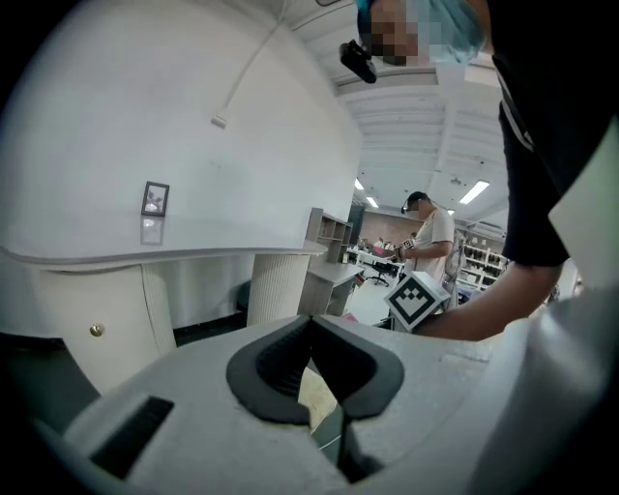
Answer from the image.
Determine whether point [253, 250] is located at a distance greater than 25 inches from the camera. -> no
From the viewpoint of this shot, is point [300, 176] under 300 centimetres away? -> yes
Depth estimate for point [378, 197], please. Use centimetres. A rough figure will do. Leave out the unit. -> 525
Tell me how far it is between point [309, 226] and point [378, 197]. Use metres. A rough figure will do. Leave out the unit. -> 4.92
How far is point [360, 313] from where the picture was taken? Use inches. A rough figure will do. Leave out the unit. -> 89
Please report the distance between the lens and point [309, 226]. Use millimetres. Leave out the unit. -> 1482
